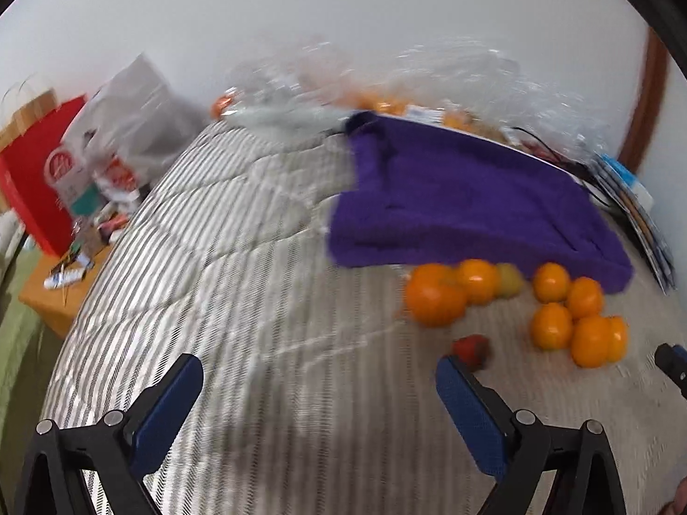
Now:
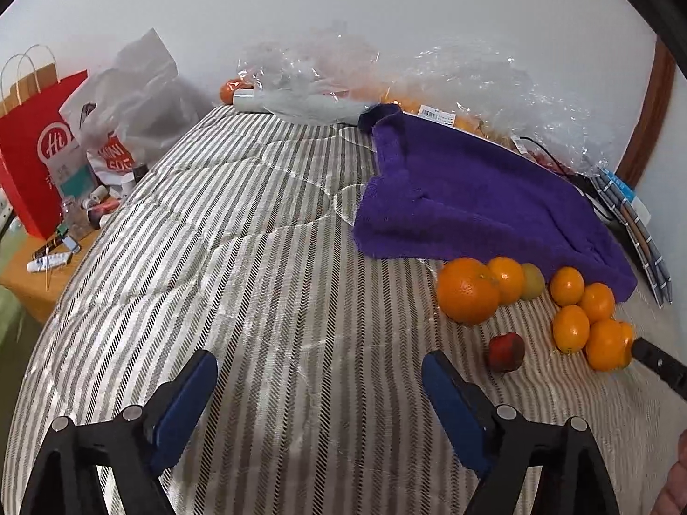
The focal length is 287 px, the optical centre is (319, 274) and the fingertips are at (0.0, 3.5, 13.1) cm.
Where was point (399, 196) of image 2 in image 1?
[372, 207]
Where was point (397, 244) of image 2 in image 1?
[373, 253]
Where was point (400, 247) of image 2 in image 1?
[376, 255]
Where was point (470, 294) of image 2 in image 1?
[434, 299]
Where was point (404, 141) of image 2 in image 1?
[386, 146]
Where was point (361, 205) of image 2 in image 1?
[335, 218]
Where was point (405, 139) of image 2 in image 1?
[386, 144]
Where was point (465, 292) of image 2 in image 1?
[429, 296]
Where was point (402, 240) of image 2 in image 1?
[378, 248]
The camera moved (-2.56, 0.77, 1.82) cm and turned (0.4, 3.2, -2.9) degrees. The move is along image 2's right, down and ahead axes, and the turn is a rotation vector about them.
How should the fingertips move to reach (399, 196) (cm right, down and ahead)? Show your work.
Same point in image 1: (372, 207)
Lens distortion: too large to triangulate
Depth ≈ 16.7 cm
Right of the camera ≈ 4.9 cm
Down from the camera ≈ -4.8 cm
From the fingertips = (right, down, depth) - fingertips = (4.9, -4.8, 16.7) - (0.0, 3.5, 13.1) = (4.9, -8.3, 3.6) cm
Between the fingers? no
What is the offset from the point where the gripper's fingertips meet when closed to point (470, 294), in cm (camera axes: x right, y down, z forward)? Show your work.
Same point in image 1: (434, 299)
Lens distortion: too large to triangulate
Depth ≈ 14.1 cm
Right of the camera ≈ 8.2 cm
Down from the camera ≈ 1.1 cm
From the fingertips = (right, down, depth) - fingertips = (8.2, 1.1, 14.1) - (0.0, 3.5, 13.1) = (8.2, -2.4, 1.0) cm
Between the fingers? no
